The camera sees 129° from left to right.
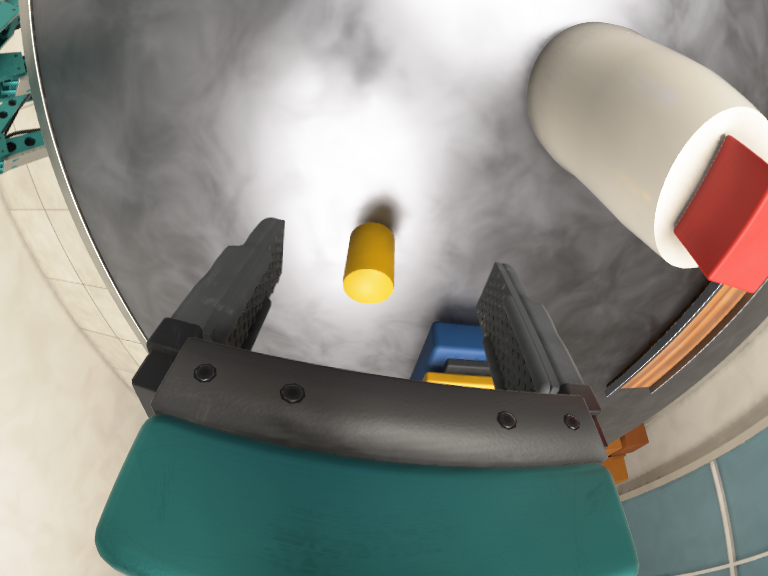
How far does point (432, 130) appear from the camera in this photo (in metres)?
0.212

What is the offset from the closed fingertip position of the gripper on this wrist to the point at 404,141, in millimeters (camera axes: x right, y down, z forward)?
(13, -91, 65)

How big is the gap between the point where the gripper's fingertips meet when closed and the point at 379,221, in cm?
12.3

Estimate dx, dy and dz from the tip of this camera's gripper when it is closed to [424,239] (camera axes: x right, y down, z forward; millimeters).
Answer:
(32, -31, 127)

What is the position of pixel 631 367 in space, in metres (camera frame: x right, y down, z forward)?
(0.372, 0.119, 0.408)

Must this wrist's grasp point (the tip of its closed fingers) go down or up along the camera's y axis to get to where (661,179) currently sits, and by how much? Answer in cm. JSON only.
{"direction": "up", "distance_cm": 3.1}

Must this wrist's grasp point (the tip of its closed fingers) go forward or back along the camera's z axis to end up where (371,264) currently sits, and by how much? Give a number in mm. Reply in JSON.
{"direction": "forward", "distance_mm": 82}

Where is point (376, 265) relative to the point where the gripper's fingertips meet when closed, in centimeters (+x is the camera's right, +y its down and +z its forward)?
(-0.7, -0.6, 8.2)

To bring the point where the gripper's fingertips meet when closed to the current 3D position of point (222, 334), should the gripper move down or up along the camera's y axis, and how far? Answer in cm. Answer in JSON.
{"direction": "down", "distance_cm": 2.2}

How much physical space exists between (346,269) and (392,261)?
0.116 ft

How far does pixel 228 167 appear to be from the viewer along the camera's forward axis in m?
0.232

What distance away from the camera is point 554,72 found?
0.494 feet

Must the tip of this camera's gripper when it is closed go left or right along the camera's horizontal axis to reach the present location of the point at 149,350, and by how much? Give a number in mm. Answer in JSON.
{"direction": "left", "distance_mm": 60}

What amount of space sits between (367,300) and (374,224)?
0.206 feet

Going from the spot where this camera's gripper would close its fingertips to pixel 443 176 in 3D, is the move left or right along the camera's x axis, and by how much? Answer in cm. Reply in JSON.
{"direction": "right", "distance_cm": 4.2}

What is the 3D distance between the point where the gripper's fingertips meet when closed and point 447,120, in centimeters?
12.2

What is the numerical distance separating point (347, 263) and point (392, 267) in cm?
3.3

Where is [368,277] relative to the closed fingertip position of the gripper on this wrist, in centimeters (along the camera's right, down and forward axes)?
(-1.2, 0.2, 8.1)

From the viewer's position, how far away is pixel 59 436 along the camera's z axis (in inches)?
63.62

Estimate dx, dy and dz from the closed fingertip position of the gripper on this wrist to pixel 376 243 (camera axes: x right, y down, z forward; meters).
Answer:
(-0.007, -0.023, 0.099)
